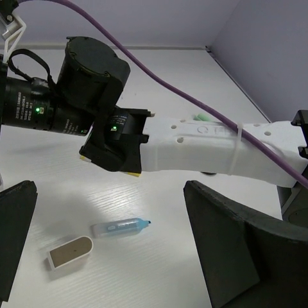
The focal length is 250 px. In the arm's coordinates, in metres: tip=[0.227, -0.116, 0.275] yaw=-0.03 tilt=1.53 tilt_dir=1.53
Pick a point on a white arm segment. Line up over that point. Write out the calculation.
White arm segment: pixel (194, 132)
Going straight down, the gripper lands at: (59, 277)
Error right in the picture ≈ 0.113 m
Error up in the picture ≈ 0.117 m
Picture right, in the arm's axes = (cos(yaw), sin(yaw)) = (cos(-0.03), sin(-0.03)) = (1.000, -0.030)
Picture up, in the arm's axes = (-sin(yaw), cos(yaw)) = (0.030, 1.000)
Move = error right · picture right + error up · picture up = 0.113 · (1.000, -0.030) + 0.117 · (0.030, 1.000) = (0.117, 0.114) m
Target = tip + move = (0.227, -0.116) + (0.117, 0.114) = (0.344, -0.002) m
Distance to move = √(0.117² + 0.114²) = 0.163 m
Lined up already (within 0.02 m)? 0.163 ≥ 0.02, so no
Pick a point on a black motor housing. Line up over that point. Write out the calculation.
Black motor housing: pixel (31, 112)
Going straight down, the gripper lands at: (59, 277)
Error right in the picture ≈ -0.068 m
Error up in the picture ≈ 0.129 m
Picture right, in the arm's axes = (cos(yaw), sin(yaw)) = (cos(-0.03), sin(-0.03)) = (1.000, -0.030)
Picture up, in the arm's axes = (-sin(yaw), cos(yaw)) = (0.030, 1.000)
Move = error right · picture right + error up · picture up = -0.068 · (1.000, -0.030) + 0.129 · (0.030, 1.000) = (-0.064, 0.131) m
Target = tip + move = (0.227, -0.116) + (-0.064, 0.131) = (0.163, 0.015) m
Distance to move = √((-0.064)² + 0.131²) = 0.146 m
Lined up already (within 0.02 m)? 0.146 ≥ 0.02, so no
